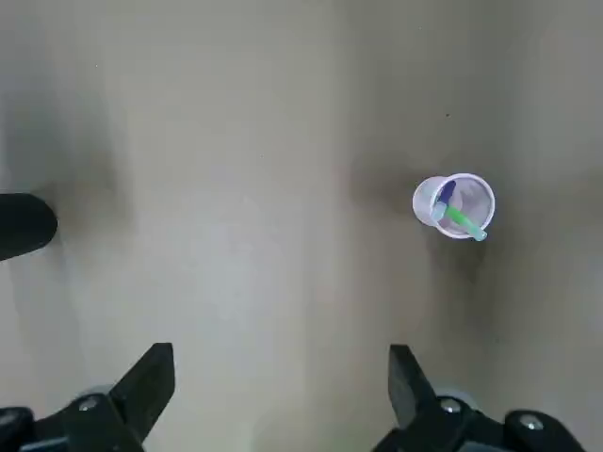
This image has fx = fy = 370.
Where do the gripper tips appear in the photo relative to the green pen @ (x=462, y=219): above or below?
below
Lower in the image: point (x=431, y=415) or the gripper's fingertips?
point (x=431, y=415)
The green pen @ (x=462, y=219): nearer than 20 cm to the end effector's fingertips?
no
